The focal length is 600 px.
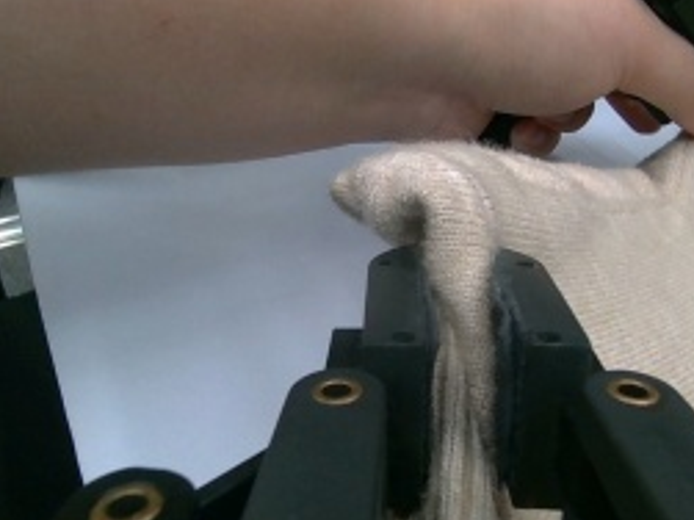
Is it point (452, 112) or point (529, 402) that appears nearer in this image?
point (529, 402)

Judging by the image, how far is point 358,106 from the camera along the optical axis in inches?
7.22

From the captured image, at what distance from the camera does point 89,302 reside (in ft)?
0.724

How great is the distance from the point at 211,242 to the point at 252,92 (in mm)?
93

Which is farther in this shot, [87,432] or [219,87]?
[87,432]

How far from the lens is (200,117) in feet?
0.542

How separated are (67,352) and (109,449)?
4.1 cm

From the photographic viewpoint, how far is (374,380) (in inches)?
2.95

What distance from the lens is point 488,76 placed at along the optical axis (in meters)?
0.184

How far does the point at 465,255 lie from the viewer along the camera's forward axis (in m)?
0.105

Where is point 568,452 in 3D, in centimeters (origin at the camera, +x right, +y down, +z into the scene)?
(2.9, 2.5, 7.6)

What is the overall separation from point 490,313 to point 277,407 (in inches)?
4.30

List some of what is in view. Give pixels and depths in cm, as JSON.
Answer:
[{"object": "cloth", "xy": [454, 322], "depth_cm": 9.9}]

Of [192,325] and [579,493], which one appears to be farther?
[192,325]

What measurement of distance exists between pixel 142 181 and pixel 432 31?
0.153 metres

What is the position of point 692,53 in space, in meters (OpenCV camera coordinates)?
(0.118, -0.071, 0.196)

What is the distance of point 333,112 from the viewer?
0.595 feet

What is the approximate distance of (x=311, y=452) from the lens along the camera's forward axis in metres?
0.063
